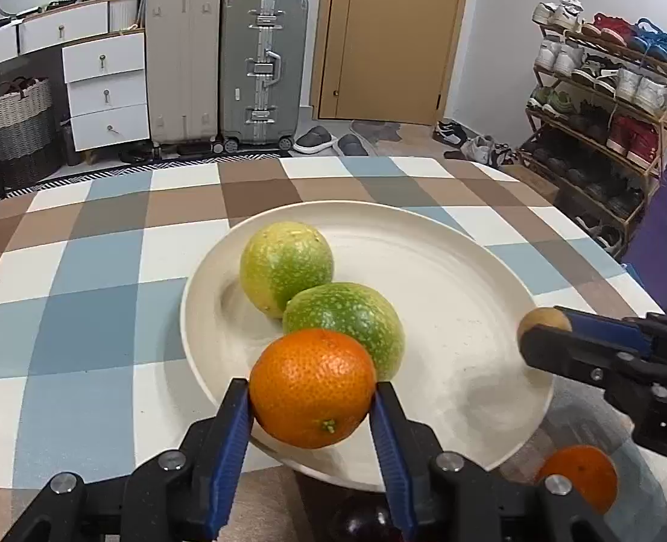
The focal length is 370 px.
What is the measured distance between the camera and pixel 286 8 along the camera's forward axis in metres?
1.371

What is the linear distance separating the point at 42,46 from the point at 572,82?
2567 mm

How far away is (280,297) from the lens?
20.7cm

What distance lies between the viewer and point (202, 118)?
64.15 inches

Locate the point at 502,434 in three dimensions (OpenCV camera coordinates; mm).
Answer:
(94, 88, 175)

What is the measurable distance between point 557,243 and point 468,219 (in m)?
0.126

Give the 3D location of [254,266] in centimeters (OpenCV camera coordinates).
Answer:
(-4.5, -0.3, 20.9)

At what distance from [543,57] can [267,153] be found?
1.583m

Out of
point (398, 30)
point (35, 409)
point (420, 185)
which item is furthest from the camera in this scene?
point (398, 30)

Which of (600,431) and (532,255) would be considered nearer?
(600,431)

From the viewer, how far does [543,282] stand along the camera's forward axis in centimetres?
32.5

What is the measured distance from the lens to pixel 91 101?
1.387 metres

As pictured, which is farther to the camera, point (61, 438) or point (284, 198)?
point (284, 198)

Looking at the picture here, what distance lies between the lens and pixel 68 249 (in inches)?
10.62

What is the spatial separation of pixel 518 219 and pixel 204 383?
1.349 ft

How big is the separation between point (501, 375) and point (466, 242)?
118 mm

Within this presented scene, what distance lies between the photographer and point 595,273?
1.179ft

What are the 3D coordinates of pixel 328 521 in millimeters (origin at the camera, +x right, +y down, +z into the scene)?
(-1, 116, 144)

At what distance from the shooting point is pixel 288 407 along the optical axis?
10.8 cm

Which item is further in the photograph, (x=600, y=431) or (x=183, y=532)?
(x=600, y=431)

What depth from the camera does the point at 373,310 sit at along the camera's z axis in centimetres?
17.4

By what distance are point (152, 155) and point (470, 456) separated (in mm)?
1911

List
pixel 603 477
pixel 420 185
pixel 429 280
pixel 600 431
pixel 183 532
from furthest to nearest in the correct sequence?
pixel 420 185
pixel 429 280
pixel 600 431
pixel 603 477
pixel 183 532
